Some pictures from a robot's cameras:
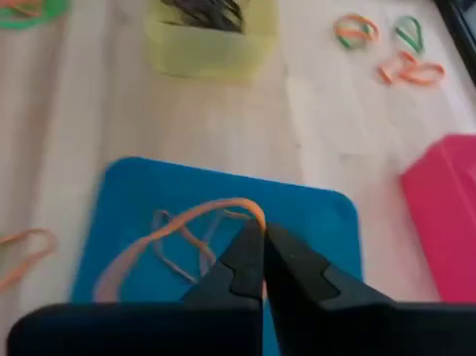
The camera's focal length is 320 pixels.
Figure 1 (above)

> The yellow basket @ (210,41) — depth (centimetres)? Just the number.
29.2
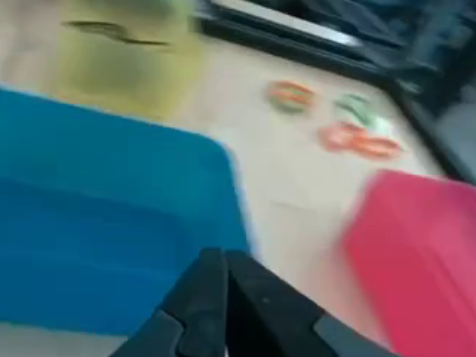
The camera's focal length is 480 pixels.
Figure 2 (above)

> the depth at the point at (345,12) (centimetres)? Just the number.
240.1
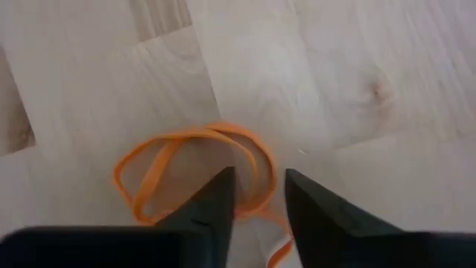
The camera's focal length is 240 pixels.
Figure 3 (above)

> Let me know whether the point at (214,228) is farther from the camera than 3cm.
yes
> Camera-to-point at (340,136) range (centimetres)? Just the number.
11.4
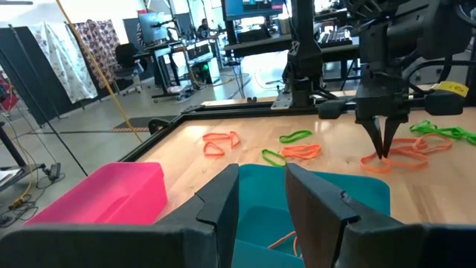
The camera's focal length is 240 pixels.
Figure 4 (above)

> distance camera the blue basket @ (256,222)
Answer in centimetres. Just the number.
32.6
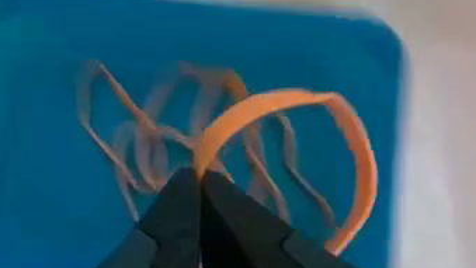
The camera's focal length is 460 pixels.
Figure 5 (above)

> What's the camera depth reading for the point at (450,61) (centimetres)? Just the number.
25.4
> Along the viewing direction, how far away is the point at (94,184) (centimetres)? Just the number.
23.1
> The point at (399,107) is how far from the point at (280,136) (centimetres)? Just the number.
7.3
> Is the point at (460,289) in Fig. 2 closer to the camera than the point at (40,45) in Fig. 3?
no
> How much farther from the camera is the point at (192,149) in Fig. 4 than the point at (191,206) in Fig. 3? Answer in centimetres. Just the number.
50.1
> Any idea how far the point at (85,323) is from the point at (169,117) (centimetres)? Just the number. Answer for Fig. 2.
24.7
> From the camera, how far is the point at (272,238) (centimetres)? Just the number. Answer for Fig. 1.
9.0
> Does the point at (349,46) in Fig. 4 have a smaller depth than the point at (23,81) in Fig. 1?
no
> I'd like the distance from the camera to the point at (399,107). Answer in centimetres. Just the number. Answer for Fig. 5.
17.6
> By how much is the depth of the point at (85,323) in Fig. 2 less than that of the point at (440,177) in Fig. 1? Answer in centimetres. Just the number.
4.2
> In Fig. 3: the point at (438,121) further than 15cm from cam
no
